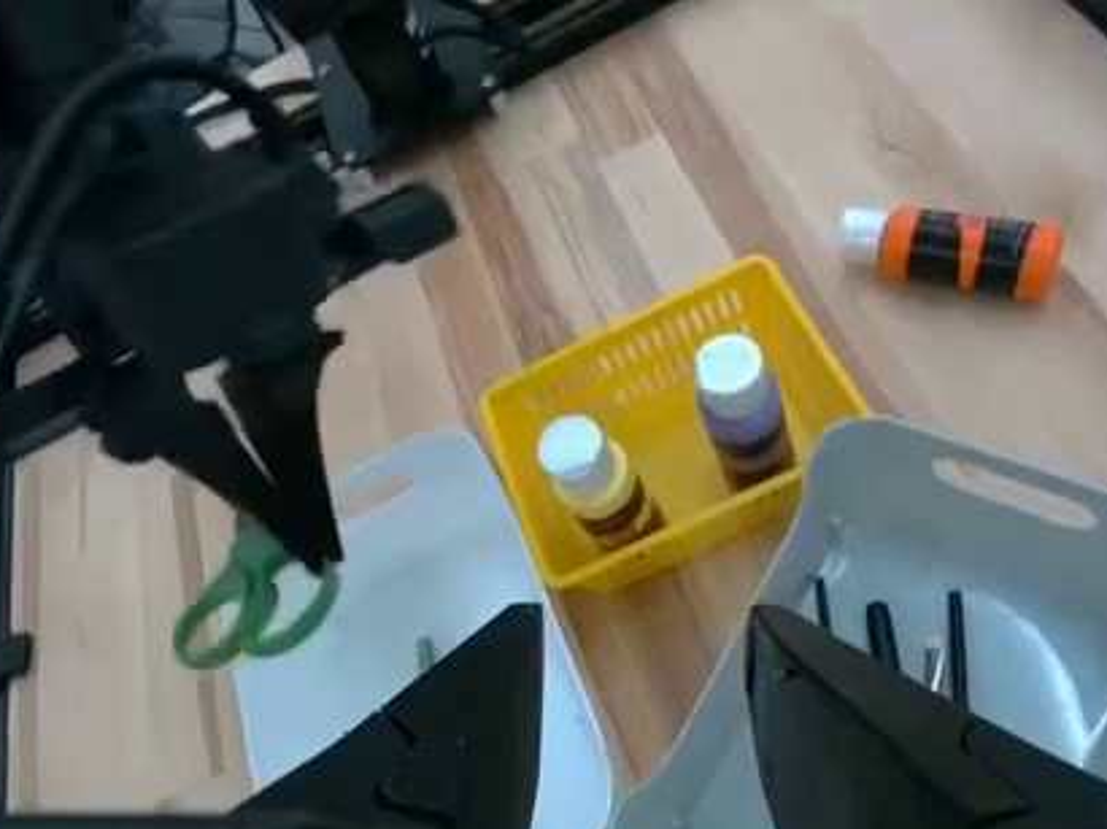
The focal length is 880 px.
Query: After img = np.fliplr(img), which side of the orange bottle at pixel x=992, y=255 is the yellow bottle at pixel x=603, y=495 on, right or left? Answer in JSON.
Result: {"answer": "right"}
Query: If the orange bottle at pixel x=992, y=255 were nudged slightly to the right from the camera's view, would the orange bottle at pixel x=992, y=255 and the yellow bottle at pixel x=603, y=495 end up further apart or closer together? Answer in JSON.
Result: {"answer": "further apart"}
